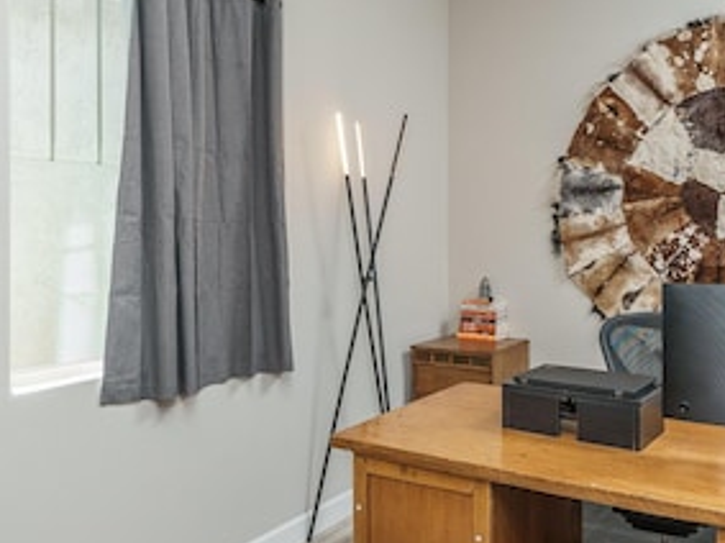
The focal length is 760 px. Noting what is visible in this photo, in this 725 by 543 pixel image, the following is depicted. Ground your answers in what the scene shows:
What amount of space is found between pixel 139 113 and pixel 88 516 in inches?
49.1

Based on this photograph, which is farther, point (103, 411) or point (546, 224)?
point (546, 224)

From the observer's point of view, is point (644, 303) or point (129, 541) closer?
point (129, 541)

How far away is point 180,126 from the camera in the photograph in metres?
2.54

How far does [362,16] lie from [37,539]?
2.48 metres

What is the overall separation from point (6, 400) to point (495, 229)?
2584 millimetres

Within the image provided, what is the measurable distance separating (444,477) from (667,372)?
0.61m

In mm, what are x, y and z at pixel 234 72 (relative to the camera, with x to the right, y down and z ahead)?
(-467, -736, 2789)

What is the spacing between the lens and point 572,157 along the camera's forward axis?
12.4ft

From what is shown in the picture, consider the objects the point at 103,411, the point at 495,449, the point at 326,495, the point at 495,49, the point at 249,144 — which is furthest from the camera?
the point at 495,49

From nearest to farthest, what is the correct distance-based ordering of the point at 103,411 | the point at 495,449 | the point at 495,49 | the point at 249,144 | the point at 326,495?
the point at 495,449 < the point at 103,411 < the point at 249,144 < the point at 326,495 < the point at 495,49

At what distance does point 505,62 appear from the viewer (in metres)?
4.01

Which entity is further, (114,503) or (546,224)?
(546,224)

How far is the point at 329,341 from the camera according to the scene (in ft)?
11.1

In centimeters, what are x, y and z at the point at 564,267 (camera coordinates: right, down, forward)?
(104, -3, 383)

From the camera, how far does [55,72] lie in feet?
7.90

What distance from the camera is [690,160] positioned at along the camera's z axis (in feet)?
11.2

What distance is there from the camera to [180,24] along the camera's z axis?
2520mm

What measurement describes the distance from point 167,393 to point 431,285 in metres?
1.86

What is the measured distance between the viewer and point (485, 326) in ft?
12.8

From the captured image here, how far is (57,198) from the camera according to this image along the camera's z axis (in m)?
2.45

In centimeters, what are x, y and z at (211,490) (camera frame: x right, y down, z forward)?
(-54, 78, 285)

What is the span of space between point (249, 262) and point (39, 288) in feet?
2.45
